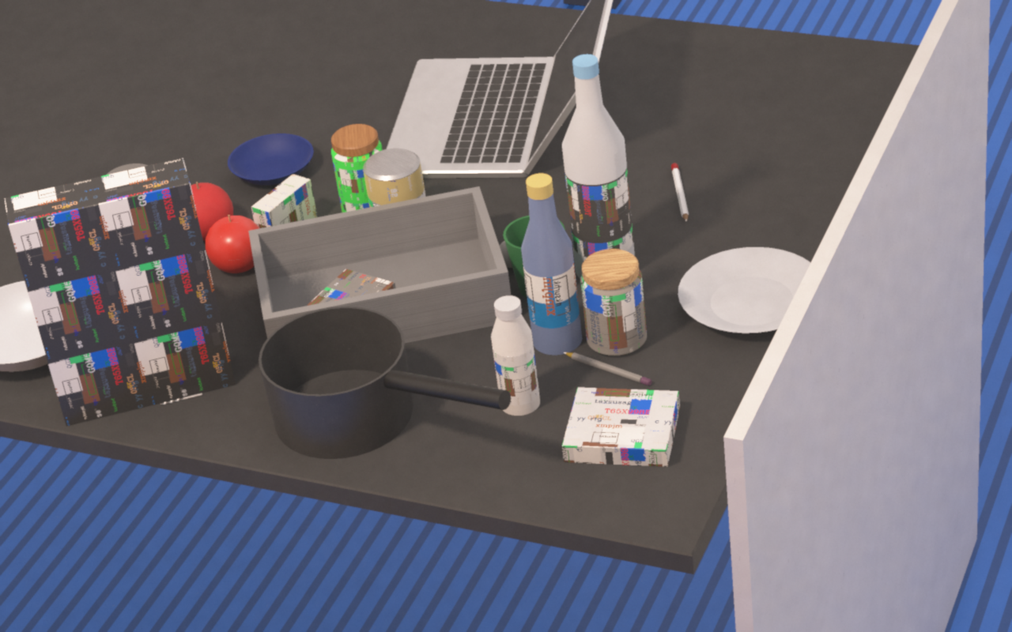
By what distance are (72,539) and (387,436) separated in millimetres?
1529

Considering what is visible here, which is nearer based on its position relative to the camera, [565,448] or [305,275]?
[565,448]

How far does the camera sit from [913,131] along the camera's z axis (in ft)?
9.085

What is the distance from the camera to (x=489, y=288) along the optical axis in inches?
106.78

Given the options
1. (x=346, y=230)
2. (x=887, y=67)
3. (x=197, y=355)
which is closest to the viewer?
(x=197, y=355)

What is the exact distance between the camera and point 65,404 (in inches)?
104.49

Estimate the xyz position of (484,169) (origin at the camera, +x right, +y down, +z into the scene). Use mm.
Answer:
(-29, -198, 3013)

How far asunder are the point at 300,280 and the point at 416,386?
1.363 ft

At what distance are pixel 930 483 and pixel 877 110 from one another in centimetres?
56.7

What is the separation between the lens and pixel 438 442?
2.574 metres

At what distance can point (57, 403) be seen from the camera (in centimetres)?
271.2

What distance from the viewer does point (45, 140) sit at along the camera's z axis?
10.581ft

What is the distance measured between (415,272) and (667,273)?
12.72 inches

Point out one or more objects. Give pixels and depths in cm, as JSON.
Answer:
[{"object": "bowl", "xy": [270, 158], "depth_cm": 311.0}, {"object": "plate", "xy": [742, 288], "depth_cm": 274.5}]

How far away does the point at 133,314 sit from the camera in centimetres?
260.8

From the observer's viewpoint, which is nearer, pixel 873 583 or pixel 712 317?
pixel 712 317

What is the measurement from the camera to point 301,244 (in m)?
2.851

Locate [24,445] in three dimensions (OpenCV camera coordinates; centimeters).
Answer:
(-90.1, 24.2, 417.9)
